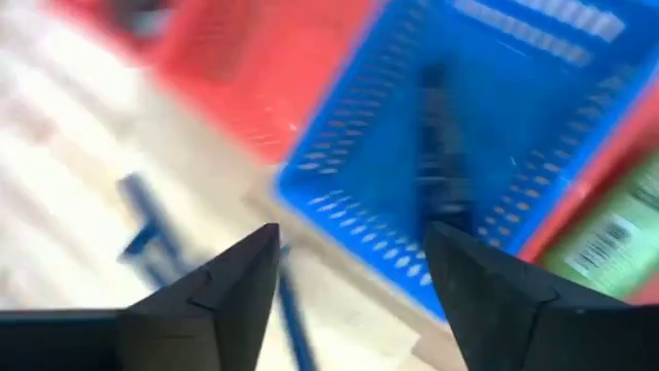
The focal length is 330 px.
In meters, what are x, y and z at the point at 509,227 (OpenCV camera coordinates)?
(0.084, 0.020, 0.155)

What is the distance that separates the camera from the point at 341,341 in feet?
0.73

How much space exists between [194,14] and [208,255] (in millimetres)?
170

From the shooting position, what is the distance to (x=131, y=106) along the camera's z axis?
0.29 m

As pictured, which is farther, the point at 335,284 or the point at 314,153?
the point at 335,284

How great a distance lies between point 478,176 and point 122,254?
29.3 cm

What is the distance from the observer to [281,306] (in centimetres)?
23.4

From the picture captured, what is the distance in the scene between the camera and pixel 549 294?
0.200 ft

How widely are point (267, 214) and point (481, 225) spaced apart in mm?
142

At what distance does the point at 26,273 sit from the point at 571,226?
467 mm

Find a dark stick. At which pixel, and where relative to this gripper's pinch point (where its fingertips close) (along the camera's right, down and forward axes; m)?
[442,155], offset (0.054, -0.035, 0.080)

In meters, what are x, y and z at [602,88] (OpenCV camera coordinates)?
(0.126, -0.044, 0.152)

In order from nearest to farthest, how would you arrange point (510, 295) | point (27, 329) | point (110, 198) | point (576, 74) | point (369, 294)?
point (27, 329)
point (510, 295)
point (576, 74)
point (369, 294)
point (110, 198)

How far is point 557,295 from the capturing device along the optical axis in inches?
2.37

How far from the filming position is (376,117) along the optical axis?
0.21 meters

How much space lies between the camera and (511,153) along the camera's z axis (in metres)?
0.19

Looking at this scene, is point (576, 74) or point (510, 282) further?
point (576, 74)

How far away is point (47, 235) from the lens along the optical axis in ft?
1.07
